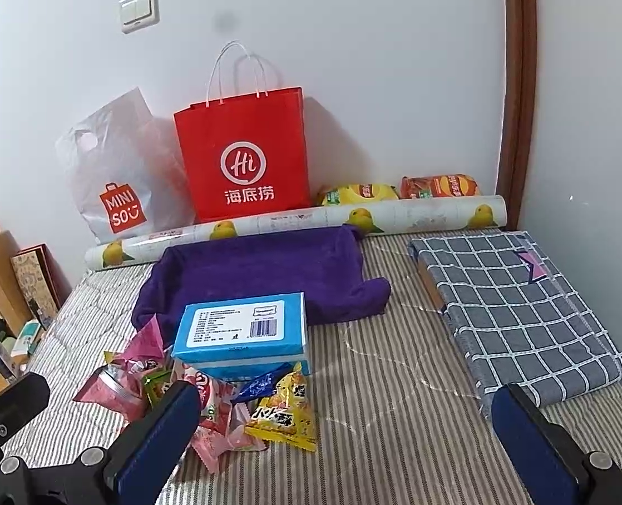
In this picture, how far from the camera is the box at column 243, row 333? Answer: 14.5 inches
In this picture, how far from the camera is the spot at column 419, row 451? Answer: 11.0 inches
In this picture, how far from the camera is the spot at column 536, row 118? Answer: 23.1 inches
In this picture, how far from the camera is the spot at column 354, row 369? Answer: 15.0 inches
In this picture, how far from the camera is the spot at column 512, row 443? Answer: 3.1 inches
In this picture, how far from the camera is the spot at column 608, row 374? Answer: 10.9 inches
